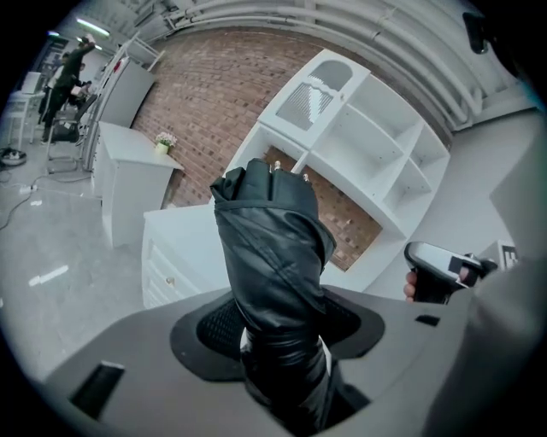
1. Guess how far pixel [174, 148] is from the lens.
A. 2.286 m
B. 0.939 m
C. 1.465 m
B
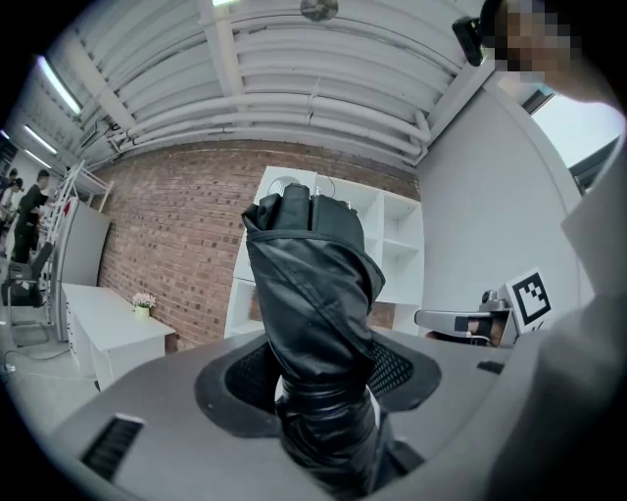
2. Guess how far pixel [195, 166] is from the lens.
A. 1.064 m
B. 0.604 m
A
